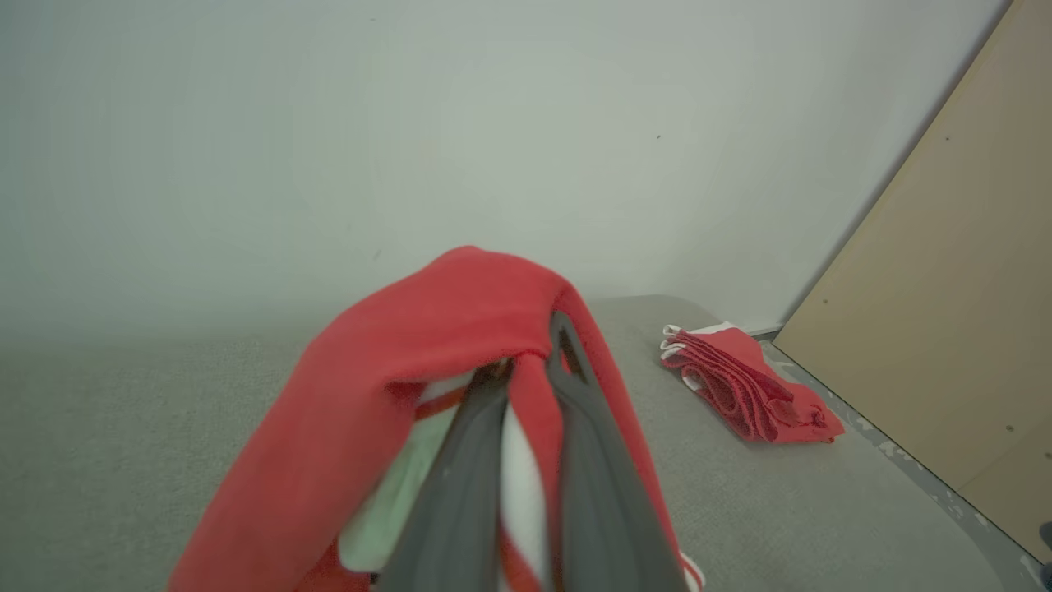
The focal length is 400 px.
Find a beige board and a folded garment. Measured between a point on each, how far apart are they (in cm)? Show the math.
Beige board: at (969, 287), depth ≈ 88.1 cm
Folded garment: at (740, 386), depth ≈ 38.2 cm
Offset in the image plane ≈ 84.5 cm
Depth offset = 88.1 − 38.2 = 49.9 cm
Distance = √(offset in the image plane² + depth offset²) = √(84.5² + 49.9²) = 98.1 cm
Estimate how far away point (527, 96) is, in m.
0.47
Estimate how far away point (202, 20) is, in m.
0.30
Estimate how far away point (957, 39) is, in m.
0.81
